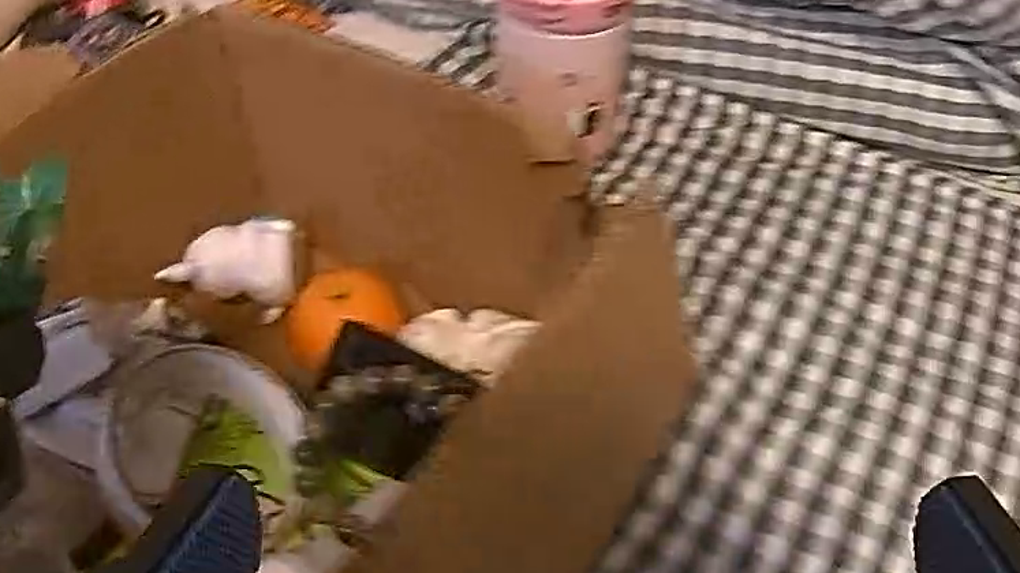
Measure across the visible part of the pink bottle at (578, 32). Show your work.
Real size ≈ 7.6 cm
Endpoints: (496, 22), (628, 39)
Apparent size = √((628 - 496)² + (39 - 22)²) = 133 px
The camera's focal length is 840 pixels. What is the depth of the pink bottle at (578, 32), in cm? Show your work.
Depth = focal length · real size / apparent size = 840 · 7.6 / 133 = 48.0 cm
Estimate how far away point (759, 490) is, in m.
0.35
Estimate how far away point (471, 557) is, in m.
0.23
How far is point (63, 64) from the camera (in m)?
0.32
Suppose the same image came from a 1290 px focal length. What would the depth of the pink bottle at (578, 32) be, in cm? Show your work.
Depth = focal length · real size / apparent size = 1290 · 7.6 / 133 = 73.7 cm
